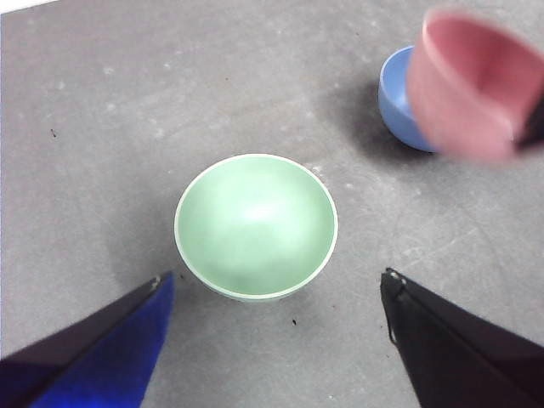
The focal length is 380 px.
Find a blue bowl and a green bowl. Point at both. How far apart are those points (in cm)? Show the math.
Blue bowl: pixel (395, 110), depth: about 44.5 cm
Green bowl: pixel (256, 223), depth: about 43.1 cm
Difference in the image plane: about 20.5 cm
Depth difference = 44.5 - 43.1 = 1.4 cm
Distance = sqrt(difference in the image plane^2 + depth difference^2) = sqrt(20.5^2 + 1.4^2) = 20.5 cm
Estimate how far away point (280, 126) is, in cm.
52.0
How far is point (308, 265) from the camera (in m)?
0.361
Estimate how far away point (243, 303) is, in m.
0.395
